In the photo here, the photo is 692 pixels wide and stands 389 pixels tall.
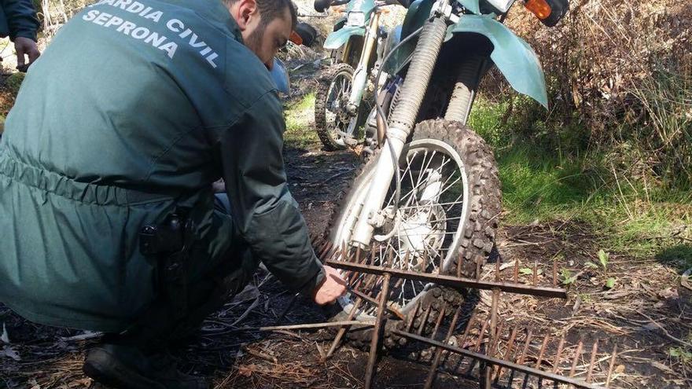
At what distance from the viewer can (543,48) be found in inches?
149

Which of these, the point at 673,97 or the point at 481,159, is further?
the point at 673,97

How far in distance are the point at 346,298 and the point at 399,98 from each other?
3.40 feet

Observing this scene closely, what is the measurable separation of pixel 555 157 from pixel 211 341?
2587 millimetres

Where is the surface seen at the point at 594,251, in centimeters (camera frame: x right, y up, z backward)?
(134, -31, -293)

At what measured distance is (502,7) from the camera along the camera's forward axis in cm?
285

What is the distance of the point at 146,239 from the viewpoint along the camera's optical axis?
170 cm

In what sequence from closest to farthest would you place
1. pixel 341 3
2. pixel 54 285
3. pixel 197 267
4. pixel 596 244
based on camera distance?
pixel 54 285
pixel 197 267
pixel 596 244
pixel 341 3

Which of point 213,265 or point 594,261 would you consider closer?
point 213,265

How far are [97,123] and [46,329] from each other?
4.46 ft

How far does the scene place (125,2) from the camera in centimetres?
180

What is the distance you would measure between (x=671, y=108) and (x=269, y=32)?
2.44 metres

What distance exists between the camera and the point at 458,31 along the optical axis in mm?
2773

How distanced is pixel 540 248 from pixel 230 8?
2.07 metres

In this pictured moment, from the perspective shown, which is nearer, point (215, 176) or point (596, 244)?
point (215, 176)

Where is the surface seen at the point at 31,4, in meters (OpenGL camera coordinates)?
(-2.12, 1.29, -3.67)

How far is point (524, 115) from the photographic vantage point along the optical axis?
13.3 feet

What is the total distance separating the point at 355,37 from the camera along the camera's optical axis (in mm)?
5395

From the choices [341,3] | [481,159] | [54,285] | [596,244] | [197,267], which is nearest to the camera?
[54,285]

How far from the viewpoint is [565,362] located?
2.20m

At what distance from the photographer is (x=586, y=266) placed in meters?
2.81

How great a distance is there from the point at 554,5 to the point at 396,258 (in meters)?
1.53

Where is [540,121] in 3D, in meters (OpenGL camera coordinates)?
(1.44, 0.54, -4.00)
